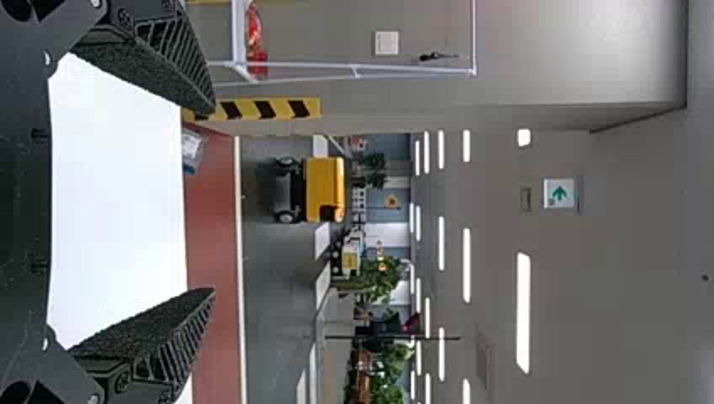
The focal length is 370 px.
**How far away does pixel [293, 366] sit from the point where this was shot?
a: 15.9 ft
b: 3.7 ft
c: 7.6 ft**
a

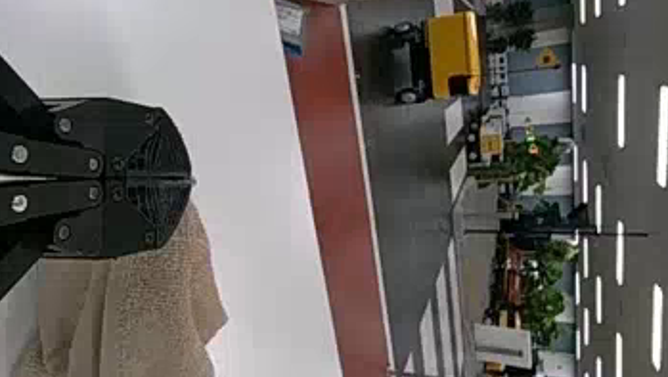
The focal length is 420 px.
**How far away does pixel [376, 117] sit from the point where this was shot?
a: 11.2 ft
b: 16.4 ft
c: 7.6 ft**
a

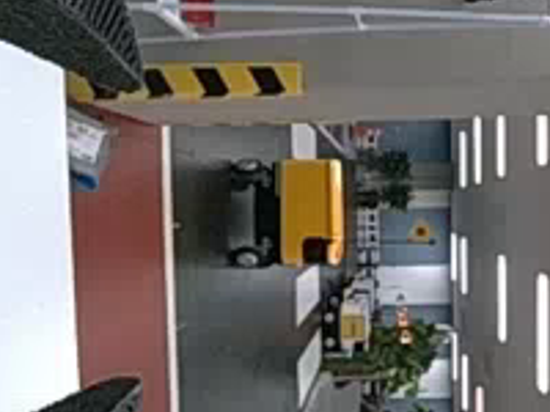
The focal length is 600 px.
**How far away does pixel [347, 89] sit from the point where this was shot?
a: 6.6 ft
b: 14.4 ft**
a

